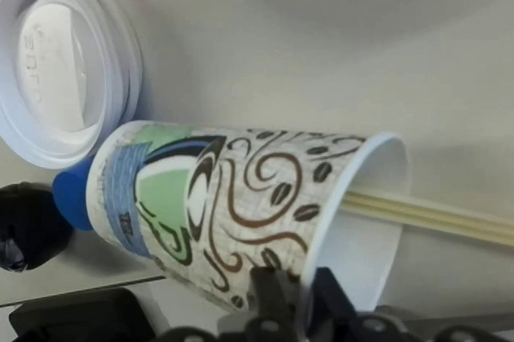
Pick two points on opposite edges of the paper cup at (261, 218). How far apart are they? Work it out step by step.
True size ≈ 13.0 cm
Edges: (88, 210), (400, 225)
Apparent size = √((400 − 88)² + (225 − 210)²) = 312 px
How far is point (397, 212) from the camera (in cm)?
19.5
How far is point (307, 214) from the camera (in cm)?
15.8
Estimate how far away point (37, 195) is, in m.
0.330
